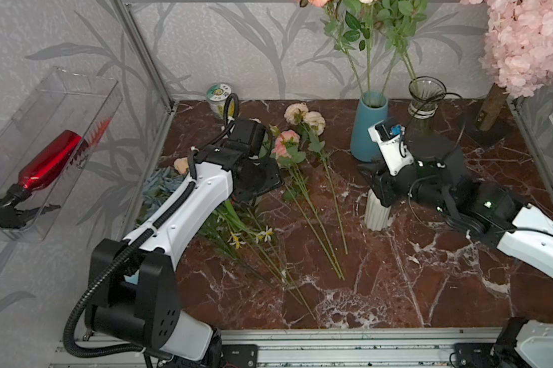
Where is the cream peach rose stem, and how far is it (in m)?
(403, 19), 0.857 m
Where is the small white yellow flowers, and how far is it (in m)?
(233, 241), 0.854 m
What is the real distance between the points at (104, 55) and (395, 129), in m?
0.79
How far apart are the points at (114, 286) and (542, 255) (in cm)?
54.2
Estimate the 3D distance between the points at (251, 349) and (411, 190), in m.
0.49
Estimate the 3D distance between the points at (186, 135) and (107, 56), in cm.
31.1
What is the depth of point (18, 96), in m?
0.68
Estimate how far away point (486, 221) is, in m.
0.49
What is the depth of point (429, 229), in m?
0.95
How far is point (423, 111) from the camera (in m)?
0.99
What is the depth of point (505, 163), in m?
1.09
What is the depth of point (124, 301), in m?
0.45
